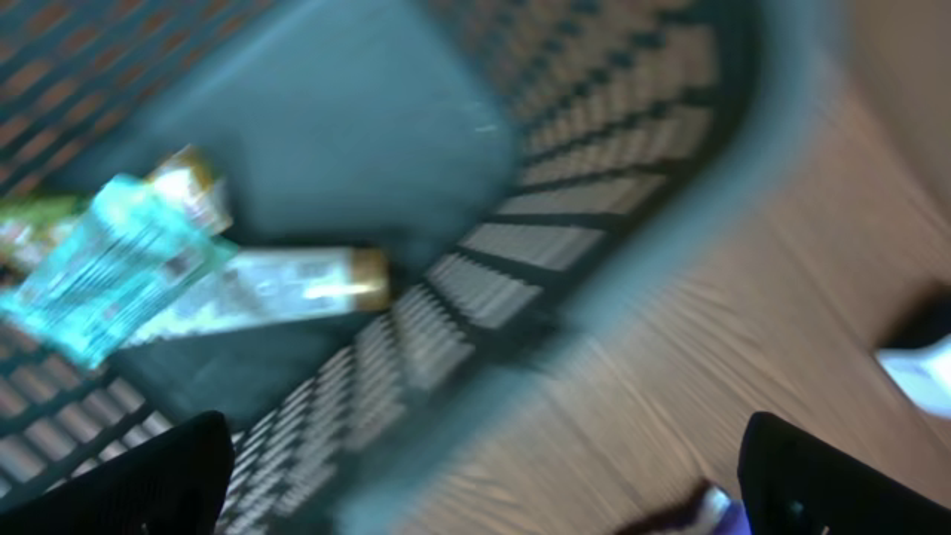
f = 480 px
[request] A card covers exactly one half of the image, left or right. Which half must it be if the green wipes packet at pixel (137, 253) is showing?
[reply] Right
[request] Would lifting the green wipes packet at pixel (137, 253) straight up in the picture leave it on the left side of the image?
[reply] Yes
